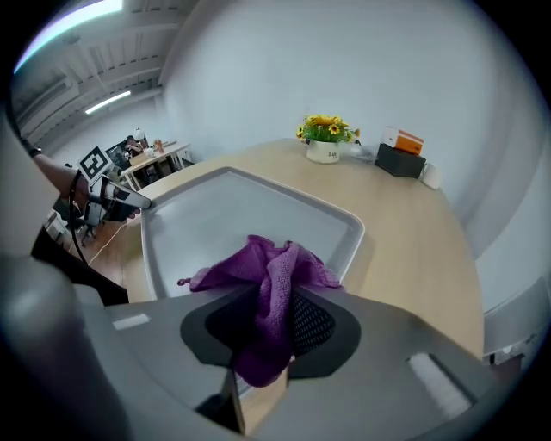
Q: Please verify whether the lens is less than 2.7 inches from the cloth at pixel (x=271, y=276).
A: no
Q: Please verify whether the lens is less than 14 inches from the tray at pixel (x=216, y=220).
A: yes
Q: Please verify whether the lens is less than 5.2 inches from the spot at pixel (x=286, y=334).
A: yes
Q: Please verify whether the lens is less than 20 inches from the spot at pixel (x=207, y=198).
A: yes
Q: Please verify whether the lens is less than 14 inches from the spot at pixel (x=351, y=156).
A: no
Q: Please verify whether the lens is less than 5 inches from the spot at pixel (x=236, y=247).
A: no
